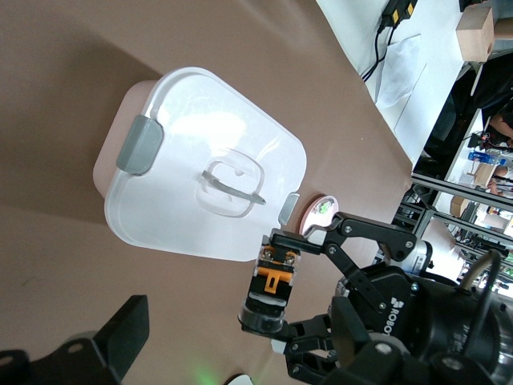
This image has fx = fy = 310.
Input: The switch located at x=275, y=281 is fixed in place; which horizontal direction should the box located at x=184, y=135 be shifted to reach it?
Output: right
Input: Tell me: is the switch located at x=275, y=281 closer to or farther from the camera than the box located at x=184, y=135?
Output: closer
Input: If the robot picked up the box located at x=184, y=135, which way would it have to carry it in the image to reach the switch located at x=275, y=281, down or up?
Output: down
